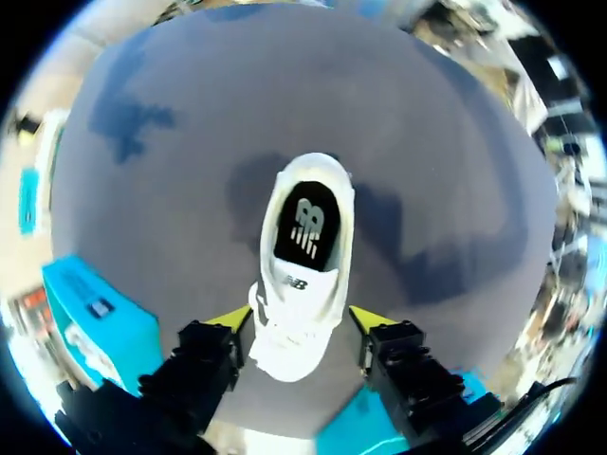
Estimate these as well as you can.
390 mm: is pixel column 343, row 363 farther than that from the camera? Answer yes or no.
=> No.
How far off is pixel column 229, row 227 from whoever took this picture? Roughly is fine.
=> About 247 mm.
Kindly provide the distance between pixel column 229, row 227 and pixel column 250, row 118. Roughly is fine.
=> About 145 mm.
Can you tell if pixel column 449, row 115 is more than 440 mm away from the camera? Answer yes or no.
=> No.
Could you estimate how far pixel column 172, row 286 is from the camera? Roughly is fine.
=> About 263 mm.
How much is the distance from pixel column 343, row 363 to pixel column 449, row 115? Roughly is fine.
=> About 442 mm.
